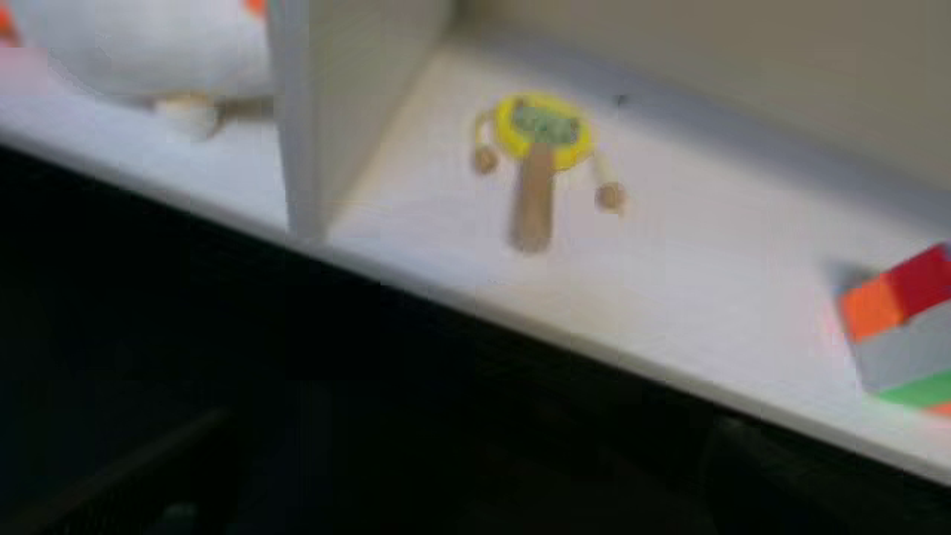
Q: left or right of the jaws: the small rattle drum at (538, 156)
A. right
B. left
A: A.
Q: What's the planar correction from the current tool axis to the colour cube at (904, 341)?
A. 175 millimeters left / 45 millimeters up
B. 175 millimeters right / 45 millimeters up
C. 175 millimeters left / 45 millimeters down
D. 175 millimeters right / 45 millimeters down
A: D.
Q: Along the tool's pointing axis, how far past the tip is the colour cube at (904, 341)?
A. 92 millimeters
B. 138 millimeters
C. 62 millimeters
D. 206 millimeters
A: A.
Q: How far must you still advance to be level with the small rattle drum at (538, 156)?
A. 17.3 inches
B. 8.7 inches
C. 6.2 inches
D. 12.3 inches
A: C.
